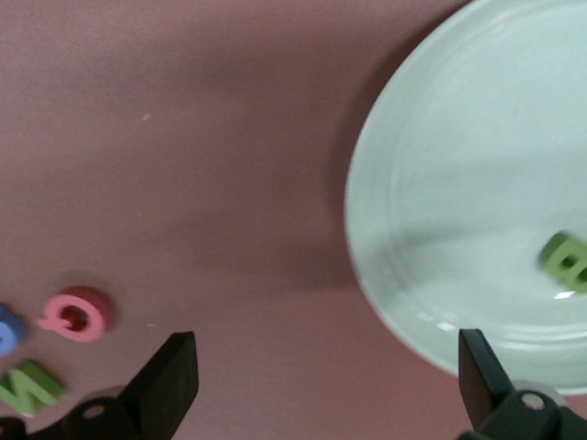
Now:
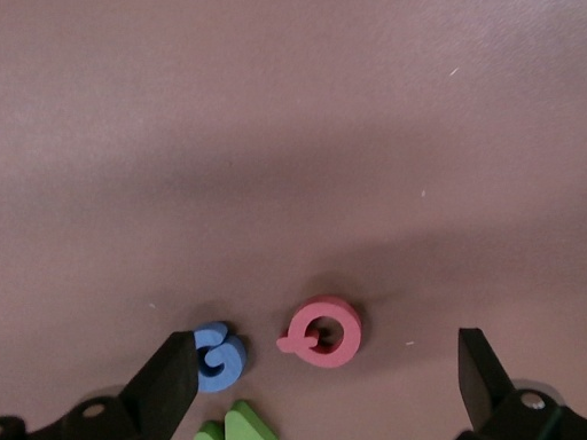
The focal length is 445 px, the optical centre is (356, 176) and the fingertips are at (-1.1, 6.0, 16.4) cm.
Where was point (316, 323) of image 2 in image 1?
[73, 307]
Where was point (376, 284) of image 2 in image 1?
[118, 281]
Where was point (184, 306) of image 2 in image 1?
out of view
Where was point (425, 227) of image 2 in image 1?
[147, 239]
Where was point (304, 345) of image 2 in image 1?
[60, 325]
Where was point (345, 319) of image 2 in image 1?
[88, 308]
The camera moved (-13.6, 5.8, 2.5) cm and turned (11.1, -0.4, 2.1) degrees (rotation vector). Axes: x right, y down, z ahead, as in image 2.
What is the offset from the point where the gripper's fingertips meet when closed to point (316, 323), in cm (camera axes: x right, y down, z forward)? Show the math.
In image 1: (73, 307)
Lens distortion: small
Corrected for the turn = (73, 307) rotated by (-11.1, 0.4, -2.1) degrees = (61, 418)
Disparity in x = 61 - 316 = -255 px
Pixels from centre = 61 - 356 = -295 px
Depth = (focal length * move right - pixels from centre * move ahead) / disparity = (445 * (-13.6) - (-295) * 2.5) / (-255) = (-6052 - (-737.5)) / (-255) = -5314.5 / (-255) = 20.8 cm
Right of the camera = (x - centre x) * depth / focal length = (316 - 356) * 20.8 / 445 = -1.9 cm
Down from the camera = (y - centre y) * depth / focal length = (323 - 176) * 20.8 / 445 = 6.9 cm
Offset = (right, down, depth) - fingertips = (-1.9, 6.9, 20.8) - (-1.1, 6.0, 16.4) = (-0.8, 0.9, 4.4) cm
If I closed now, would that point be between the fingertips? no
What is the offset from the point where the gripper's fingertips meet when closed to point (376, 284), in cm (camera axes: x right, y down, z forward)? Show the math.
In image 1: (118, 281)
Lens distortion: small
Corrected for the turn = (118, 281) rotated by (-11.1, 0.4, -2.1) degrees = (111, 387)
Disparity in x = 111 - 376 = -265 px
Pixels from centre = 111 - 356 = -245 px
Depth = (focal length * move right - pixels from centre * move ahead) / disparity = (445 * (-13.6) - (-245) * 2.5) / (-265) = (-6052 - (-612.5)) / (-265) = -5439.5 / (-265) = 20.5 cm
Right of the camera = (x - centre x) * depth / focal length = (376 - 356) * 20.5 / 445 = 0.9 cm
Down from the camera = (y - centre y) * depth / focal length = (284 - 176) * 20.5 / 445 = 5.0 cm
Offset = (right, down, depth) - fingertips = (0.9, 5.0, 20.5) - (-1.1, 6.0, 16.4) = (2.0, -1.0, 4.1) cm
If I closed now, would that point be between the fingertips? no
